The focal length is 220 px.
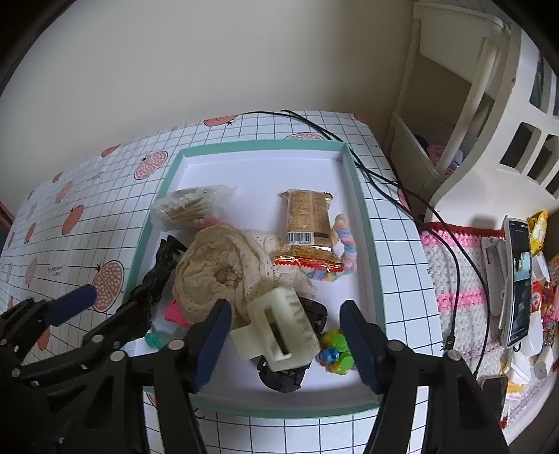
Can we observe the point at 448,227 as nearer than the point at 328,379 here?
No

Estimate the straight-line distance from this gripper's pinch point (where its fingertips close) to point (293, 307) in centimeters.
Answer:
0.5

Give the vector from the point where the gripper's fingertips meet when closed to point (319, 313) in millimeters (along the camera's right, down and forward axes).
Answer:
(26, 14, 26)

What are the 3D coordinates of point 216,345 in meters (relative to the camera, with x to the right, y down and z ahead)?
(-0.030, 0.044, 0.085)

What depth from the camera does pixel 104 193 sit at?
0.275 m

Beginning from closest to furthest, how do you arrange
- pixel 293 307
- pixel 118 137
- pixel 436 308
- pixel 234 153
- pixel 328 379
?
pixel 293 307 → pixel 328 379 → pixel 436 308 → pixel 234 153 → pixel 118 137

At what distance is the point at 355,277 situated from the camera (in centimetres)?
19.3

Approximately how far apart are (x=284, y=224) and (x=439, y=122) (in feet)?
1.515

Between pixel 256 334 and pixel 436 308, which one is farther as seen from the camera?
pixel 436 308

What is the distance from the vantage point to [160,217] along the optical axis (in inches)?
7.21

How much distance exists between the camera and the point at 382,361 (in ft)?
0.221

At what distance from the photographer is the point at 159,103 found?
1.087ft

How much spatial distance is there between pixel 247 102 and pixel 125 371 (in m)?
0.461

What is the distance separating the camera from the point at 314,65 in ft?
0.964

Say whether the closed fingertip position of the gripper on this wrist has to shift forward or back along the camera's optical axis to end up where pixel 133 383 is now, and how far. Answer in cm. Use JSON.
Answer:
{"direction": "back", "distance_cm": 7.8}

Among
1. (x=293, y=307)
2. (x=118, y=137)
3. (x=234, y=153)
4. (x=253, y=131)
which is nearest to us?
(x=293, y=307)

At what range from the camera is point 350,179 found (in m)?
0.238

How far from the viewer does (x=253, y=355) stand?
13.2cm

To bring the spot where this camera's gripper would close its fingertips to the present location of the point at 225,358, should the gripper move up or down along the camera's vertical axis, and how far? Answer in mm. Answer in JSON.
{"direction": "down", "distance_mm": 60}

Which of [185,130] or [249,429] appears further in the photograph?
[185,130]

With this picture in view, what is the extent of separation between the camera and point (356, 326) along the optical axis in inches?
3.43

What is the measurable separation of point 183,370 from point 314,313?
109 millimetres

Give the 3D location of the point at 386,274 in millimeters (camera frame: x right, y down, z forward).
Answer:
(103, 28, 196)

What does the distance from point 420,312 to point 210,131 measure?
0.409 m

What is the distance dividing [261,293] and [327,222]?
8.5 centimetres

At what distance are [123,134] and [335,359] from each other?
61.6 centimetres

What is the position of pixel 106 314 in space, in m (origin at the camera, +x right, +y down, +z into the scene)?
(-0.205, 0.079, 0.177)
